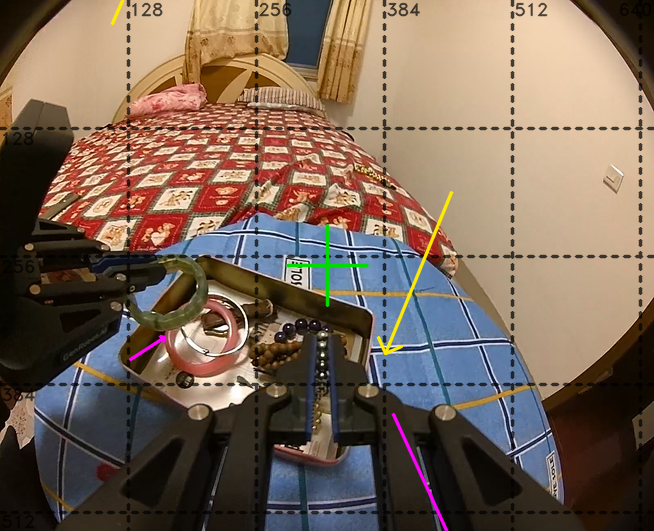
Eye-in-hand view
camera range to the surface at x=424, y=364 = 216 mm
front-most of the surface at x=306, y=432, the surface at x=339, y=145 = the surface at x=306, y=432
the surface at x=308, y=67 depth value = 1302 mm
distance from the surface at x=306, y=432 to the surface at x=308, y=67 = 1976 mm
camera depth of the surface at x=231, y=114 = 1036 mm
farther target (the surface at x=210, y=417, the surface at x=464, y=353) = the surface at x=464, y=353
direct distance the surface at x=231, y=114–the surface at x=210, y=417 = 1387 mm
